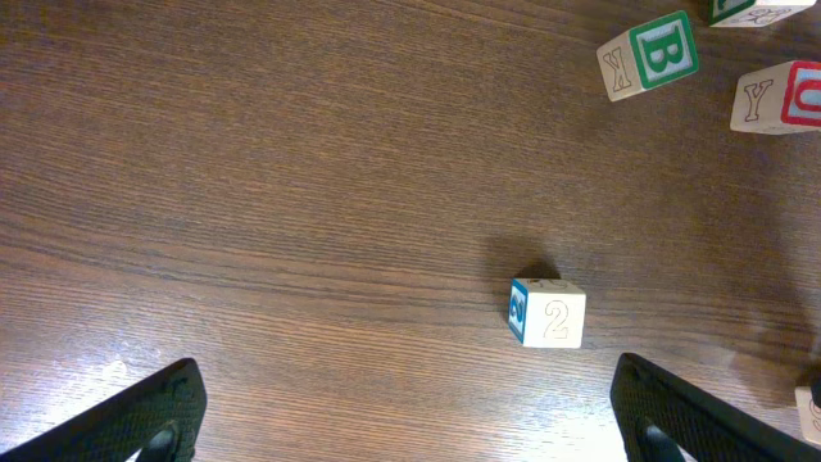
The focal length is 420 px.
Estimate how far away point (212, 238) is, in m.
0.228
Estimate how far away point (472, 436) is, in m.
0.250
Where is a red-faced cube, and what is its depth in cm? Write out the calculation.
Location: (780, 98)
Edge pixels: (775, 66), (775, 134)
Size in the image = 134 - 66 = 68 px
Real size ≈ 3.4 cm
Distance from the camera = focal length × real size / size in the image = 420 × 3.4 / 68 = 21.0 cm
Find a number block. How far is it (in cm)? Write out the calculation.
Location: (550, 315)
Edge pixels: (545, 348), (548, 279)
Size in the image = √((548 - 545)² + (348 - 279)²) = 69 px
Real size ≈ 3.7 cm
Distance from the camera = focal length × real size / size in the image = 420 × 3.7 / 69 = 22.5 cm
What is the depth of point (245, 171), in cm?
22.5
